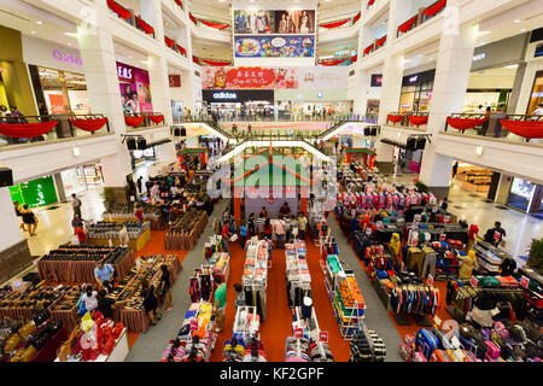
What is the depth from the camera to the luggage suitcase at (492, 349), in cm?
510.2
